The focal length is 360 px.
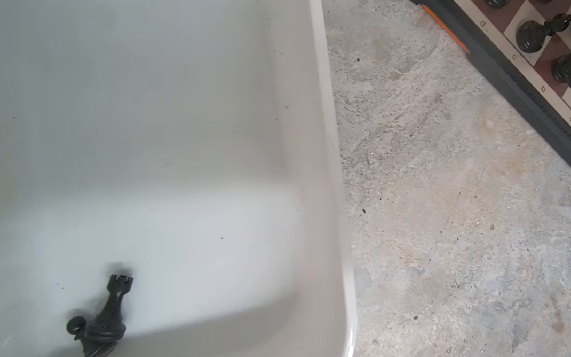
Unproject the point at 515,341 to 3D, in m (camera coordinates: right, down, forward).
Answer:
(0.170, 0.113, 0.238)

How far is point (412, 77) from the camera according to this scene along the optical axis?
0.752ft

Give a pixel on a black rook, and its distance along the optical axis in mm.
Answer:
(114, 305), 204 mm

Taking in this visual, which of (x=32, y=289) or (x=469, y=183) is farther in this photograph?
(x=469, y=183)

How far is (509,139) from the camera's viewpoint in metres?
0.236

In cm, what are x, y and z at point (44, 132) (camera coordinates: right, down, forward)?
(-11.9, -2.2, 20.8)

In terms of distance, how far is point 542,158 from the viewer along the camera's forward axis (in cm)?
23.9

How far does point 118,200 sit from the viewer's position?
0.211 meters

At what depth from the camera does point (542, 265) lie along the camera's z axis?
0.240 m

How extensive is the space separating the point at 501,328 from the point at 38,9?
33.6cm

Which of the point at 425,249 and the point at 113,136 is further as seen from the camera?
the point at 425,249

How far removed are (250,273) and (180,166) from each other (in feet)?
0.227

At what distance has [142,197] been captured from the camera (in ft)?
0.696

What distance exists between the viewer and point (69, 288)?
209 millimetres

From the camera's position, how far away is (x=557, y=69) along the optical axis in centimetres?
21.8

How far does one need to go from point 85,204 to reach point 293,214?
108 mm

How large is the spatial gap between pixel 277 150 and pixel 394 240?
0.094 metres

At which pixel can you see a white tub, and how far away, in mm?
(327, 111), 156 mm
